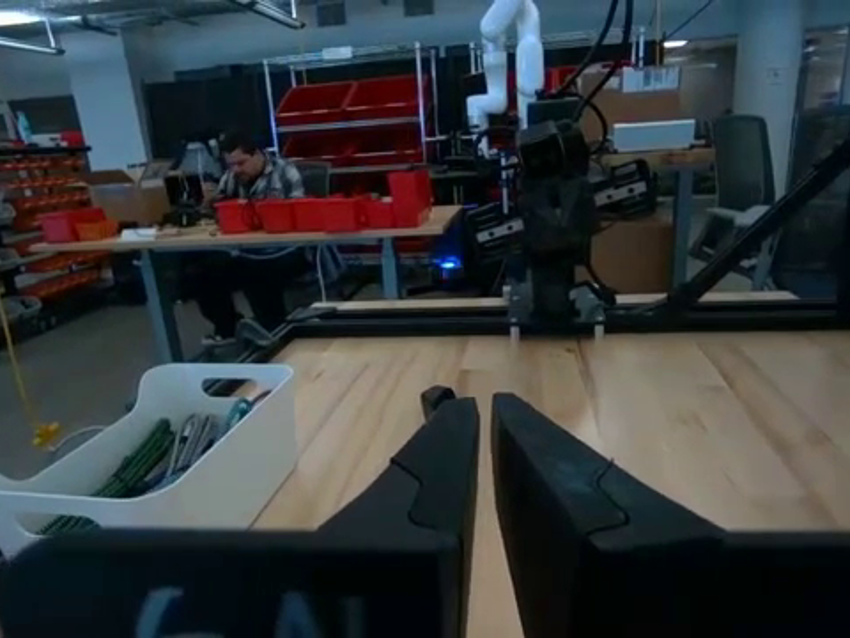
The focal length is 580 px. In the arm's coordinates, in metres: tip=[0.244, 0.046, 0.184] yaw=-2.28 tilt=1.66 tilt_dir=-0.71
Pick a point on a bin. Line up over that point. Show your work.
Bin: pixel (154, 465)
Where the gripper would land: below the image
Gap right in the image ≈ -0.245 m
Gap up in the image ≈ 0.301 m
Image right, in the arm's axes = (cos(yaw), sin(yaw)) = (cos(-2.28), sin(-2.28)) = (-0.651, -0.759)
Image up, in the arm's axes = (-sin(yaw), cos(yaw)) = (0.759, -0.651)
Move = gap right * image right + gap up * image up = -0.245 * (-0.651, -0.759) + 0.301 * (0.759, -0.651) = (0.388, -0.010) m
Goal = tip + move = (0.244, 0.046) + (0.388, -0.010) = (0.632, 0.036) m
Distance to move = sqrt(0.388^2 + (-0.010)^2) = 0.388 m
Lined up already (within 0.02 m)? 0.388 >= 0.02, so no
